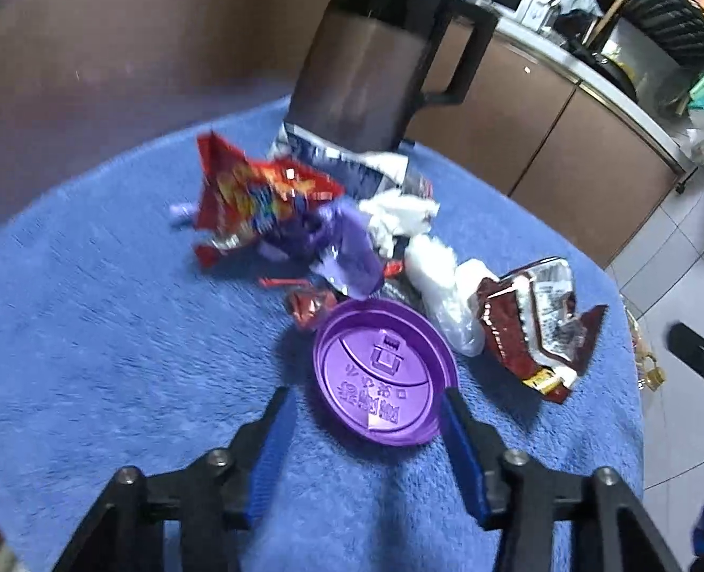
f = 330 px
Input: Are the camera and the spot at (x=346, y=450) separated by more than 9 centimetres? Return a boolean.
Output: true
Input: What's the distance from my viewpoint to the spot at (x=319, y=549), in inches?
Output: 4.2 inches
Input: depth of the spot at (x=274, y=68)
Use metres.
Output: 0.394 metres
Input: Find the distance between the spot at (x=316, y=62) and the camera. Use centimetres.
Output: 29.6 centimetres
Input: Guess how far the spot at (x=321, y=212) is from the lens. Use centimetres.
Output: 17.4 centimetres
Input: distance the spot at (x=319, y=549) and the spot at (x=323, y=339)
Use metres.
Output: 0.101 metres
